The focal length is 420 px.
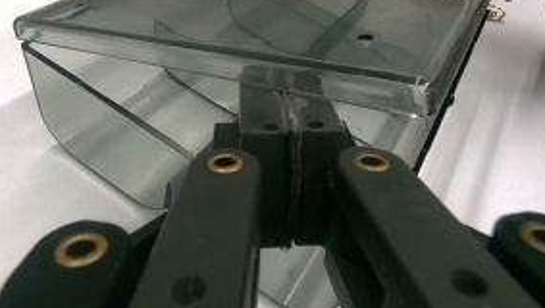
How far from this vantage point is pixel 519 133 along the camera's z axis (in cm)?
23.3

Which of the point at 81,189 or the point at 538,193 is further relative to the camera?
the point at 538,193

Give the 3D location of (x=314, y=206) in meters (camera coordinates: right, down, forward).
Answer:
(0.008, 0.011, 0.086)

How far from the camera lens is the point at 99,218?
14.6cm

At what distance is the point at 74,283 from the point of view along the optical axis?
0.053m

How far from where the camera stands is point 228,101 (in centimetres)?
19.5

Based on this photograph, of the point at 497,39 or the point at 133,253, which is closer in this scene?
the point at 133,253

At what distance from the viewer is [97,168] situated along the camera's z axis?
154mm

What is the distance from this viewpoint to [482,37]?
0.958ft

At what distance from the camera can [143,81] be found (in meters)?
0.190

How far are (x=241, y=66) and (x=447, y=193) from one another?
131mm

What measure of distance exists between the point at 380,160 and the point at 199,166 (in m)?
0.034

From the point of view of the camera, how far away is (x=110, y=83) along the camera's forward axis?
0.185m

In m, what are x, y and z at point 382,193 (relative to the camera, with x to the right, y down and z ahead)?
(0.018, 0.006, 0.070)

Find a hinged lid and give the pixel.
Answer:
(249, 2)

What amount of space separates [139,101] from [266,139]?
11.9 centimetres

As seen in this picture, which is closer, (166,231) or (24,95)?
(166,231)
